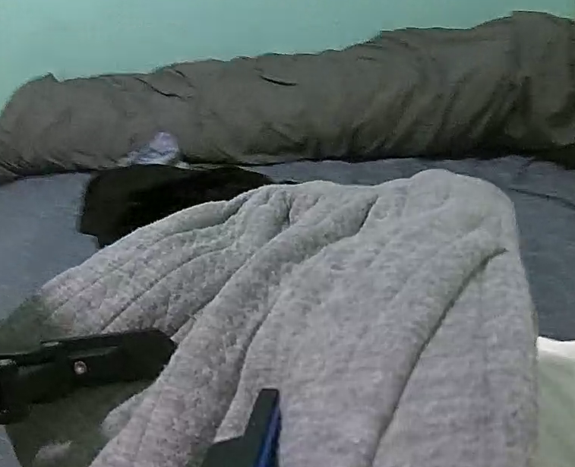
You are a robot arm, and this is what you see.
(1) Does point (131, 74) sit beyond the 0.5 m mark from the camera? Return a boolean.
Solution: True
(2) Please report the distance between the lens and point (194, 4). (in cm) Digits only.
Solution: 118.1
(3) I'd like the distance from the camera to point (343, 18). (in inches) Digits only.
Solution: 43.1
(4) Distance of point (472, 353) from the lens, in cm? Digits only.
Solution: 8.5
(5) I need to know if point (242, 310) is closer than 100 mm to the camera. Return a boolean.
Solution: False
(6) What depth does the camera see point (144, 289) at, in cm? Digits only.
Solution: 18.5
